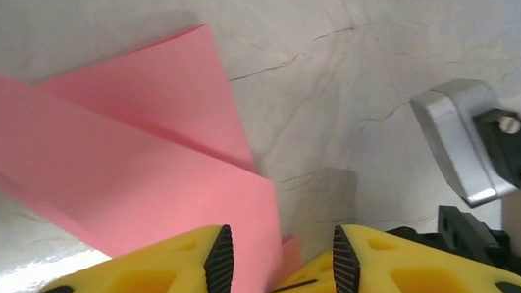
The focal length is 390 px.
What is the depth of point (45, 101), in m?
0.103
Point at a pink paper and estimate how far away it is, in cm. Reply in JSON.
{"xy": [122, 186], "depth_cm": 11.9}
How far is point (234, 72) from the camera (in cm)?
13.9
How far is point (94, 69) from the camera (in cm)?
11.0
